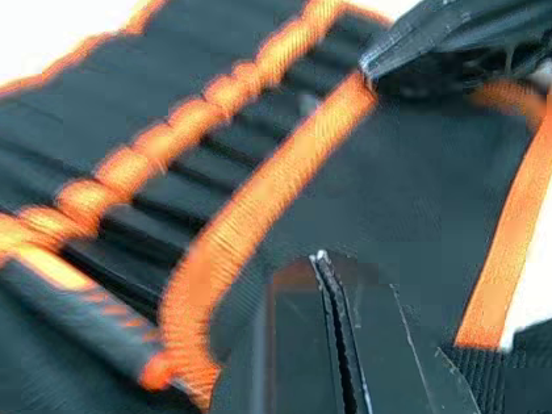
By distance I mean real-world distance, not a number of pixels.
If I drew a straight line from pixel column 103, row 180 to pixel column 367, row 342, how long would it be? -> 8.5 centimeters
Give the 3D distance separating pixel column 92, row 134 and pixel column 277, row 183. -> 5.2 centimeters
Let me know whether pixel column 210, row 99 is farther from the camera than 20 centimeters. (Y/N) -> N
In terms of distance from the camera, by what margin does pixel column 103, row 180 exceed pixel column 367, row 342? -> 6.2 centimeters
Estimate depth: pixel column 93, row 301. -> 10.2 centimeters
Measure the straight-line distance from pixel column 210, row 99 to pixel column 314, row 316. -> 10.1 centimeters
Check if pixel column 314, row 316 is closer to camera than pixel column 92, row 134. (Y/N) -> Y
